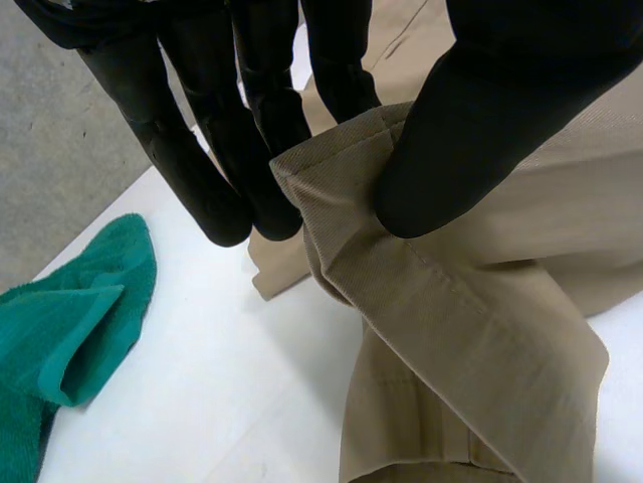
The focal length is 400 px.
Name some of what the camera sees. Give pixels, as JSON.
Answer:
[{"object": "tan garment", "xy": [452, 323]}]

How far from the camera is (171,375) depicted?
0.303 m

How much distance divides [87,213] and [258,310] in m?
0.486

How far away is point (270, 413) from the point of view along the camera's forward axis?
9.38 inches

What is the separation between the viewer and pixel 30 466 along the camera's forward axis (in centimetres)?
30.6

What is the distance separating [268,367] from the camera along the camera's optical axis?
0.261m

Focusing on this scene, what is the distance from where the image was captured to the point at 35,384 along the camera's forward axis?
1.006 ft

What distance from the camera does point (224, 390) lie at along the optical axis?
26.7cm

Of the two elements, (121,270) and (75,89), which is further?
(75,89)

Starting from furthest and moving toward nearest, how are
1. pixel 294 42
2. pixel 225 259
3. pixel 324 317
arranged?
pixel 294 42, pixel 225 259, pixel 324 317

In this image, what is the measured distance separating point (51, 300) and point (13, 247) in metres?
0.323

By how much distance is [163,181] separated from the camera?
577 mm

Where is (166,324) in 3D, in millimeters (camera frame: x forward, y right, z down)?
(347, -138, 70)

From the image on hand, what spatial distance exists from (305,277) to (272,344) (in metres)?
0.055

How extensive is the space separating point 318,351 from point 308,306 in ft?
0.123

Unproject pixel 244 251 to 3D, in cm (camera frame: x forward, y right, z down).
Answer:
(35.6, -7.0, 0.6)

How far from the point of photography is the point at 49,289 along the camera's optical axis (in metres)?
0.427

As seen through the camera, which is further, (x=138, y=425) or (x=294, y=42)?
(x=294, y=42)
